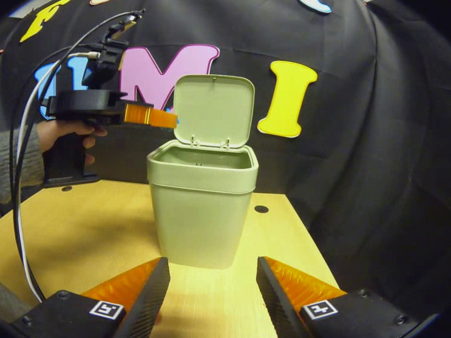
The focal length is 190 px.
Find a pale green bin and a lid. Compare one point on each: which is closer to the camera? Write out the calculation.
Pale green bin: at (203, 161), depth ≈ 50.9 cm
Lid: at (213, 96), depth ≈ 42.0 cm
Depths: 42.0 < 50.9
Closer: lid
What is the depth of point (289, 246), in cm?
49.7
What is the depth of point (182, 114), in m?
0.45
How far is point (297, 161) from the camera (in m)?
0.69
